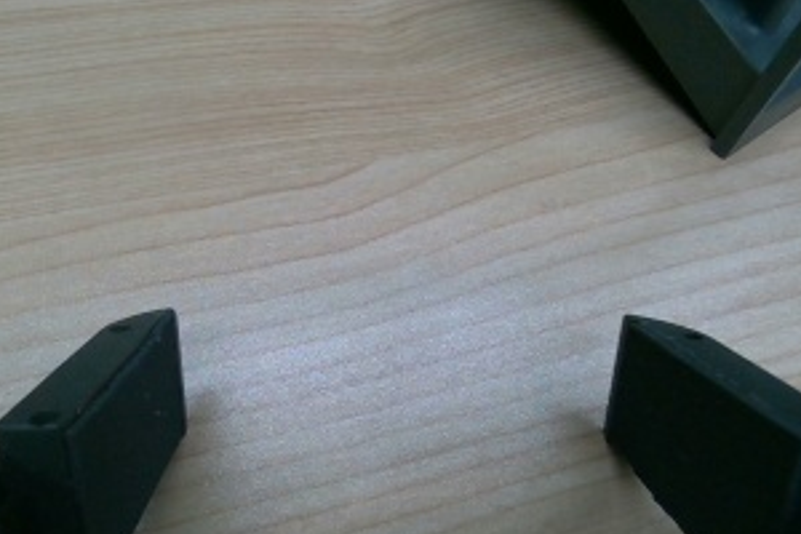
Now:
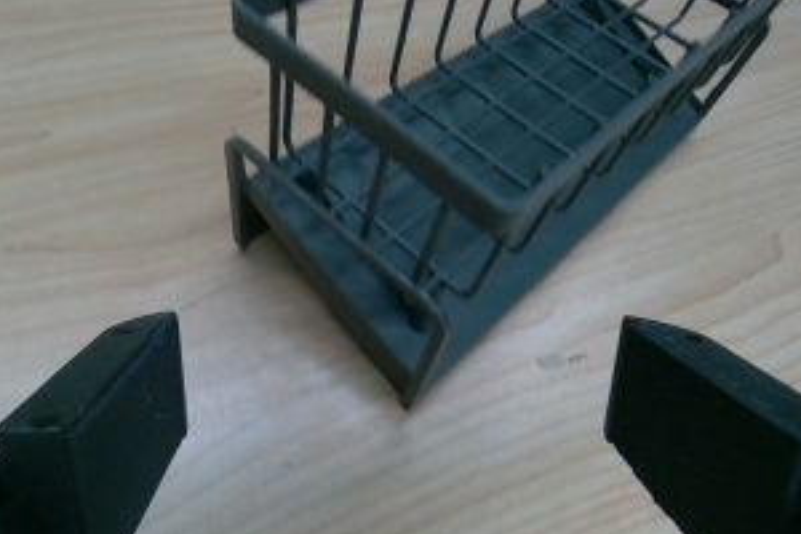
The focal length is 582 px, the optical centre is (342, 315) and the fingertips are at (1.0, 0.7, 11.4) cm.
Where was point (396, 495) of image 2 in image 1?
[717, 257]
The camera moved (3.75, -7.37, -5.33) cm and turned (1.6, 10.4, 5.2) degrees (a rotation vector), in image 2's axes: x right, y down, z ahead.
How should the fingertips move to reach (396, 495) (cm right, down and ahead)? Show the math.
Same point in image 1: (717, 257)
Lens distortion: small
Without the rotation = (717, 257) rotated by (-1.6, -10.4, -5.2) degrees = (576, 252)
Shift in y = 252 - 495 = -243 px
Pixels from centre = 252 - 315 = -63 px
Depth = (focal length * move down - pixels from centre * move ahead) / shift = (582 * (-7.37) - (-63) * (-5.33)) / (-243) = (-4289.34 - 335.79) / (-243) = -4625.13 / (-243) = 19.0 cm
Right of the camera = (x - centre x) * depth / focal length = (396 - 342) * 19.0 / 582 = 1.8 cm
Down from the camera = (y - centre y) * depth / focal length = (495 - 315) * 19.0 / 582 = 5.9 cm
From the fingertips = (right, down, depth) - fingertips = (1.8, 5.9, 19.0) - (1.0, 0.7, 11.4) = (0.8, 5.2, 7.6) cm
Would the fingertips close on that exact spot? no
